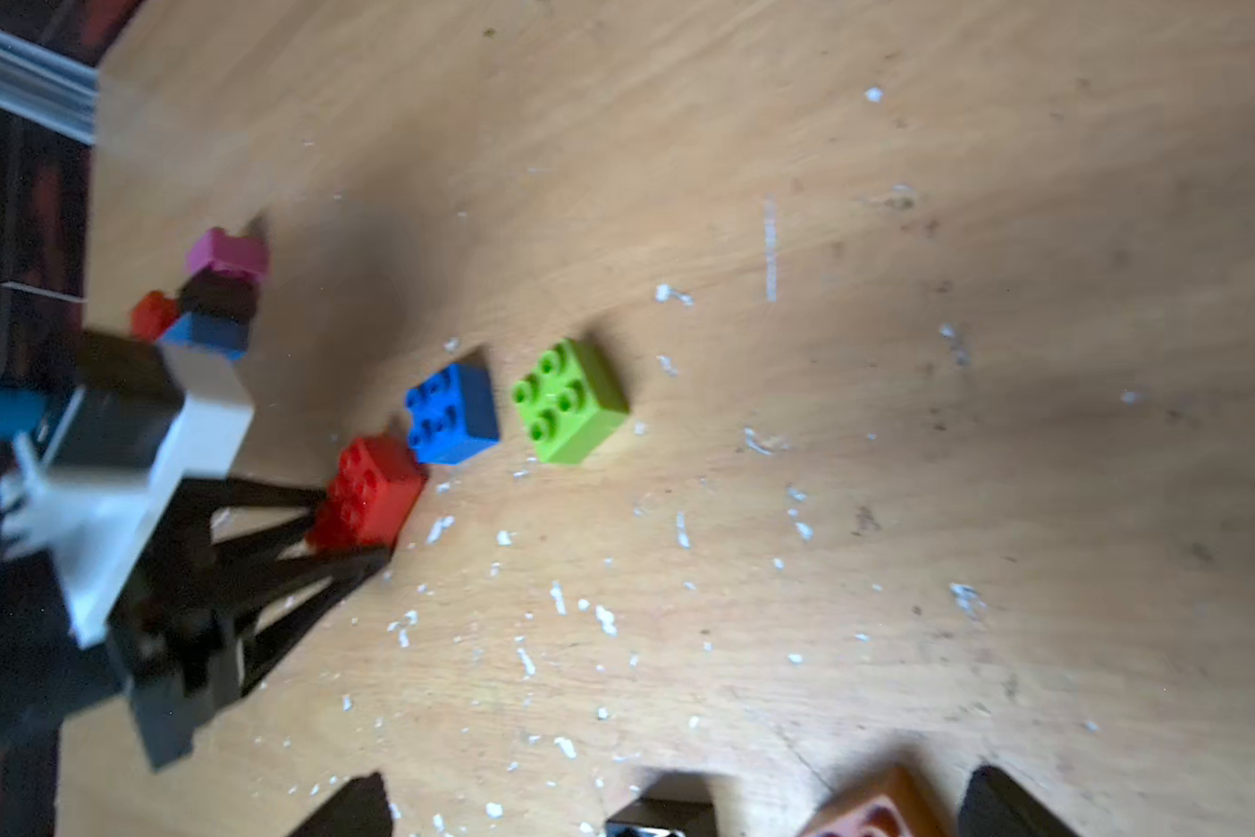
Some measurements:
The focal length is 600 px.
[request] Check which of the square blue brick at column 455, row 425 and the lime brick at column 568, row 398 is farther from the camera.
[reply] The square blue brick is deeper.
